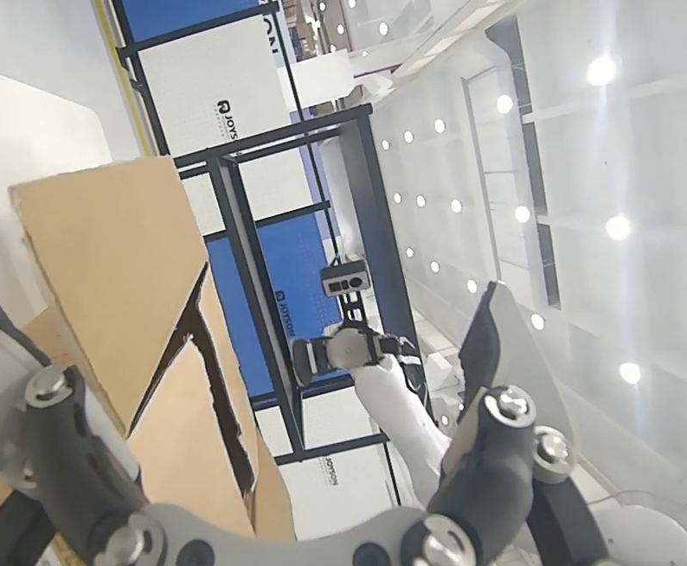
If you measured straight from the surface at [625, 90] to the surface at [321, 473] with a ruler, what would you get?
449 cm
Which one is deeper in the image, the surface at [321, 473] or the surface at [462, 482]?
The surface at [321, 473]
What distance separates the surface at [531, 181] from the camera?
532 cm
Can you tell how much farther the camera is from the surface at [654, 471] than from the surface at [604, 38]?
72 cm
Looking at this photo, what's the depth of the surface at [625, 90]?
407 cm
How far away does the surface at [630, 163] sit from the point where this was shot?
427 cm
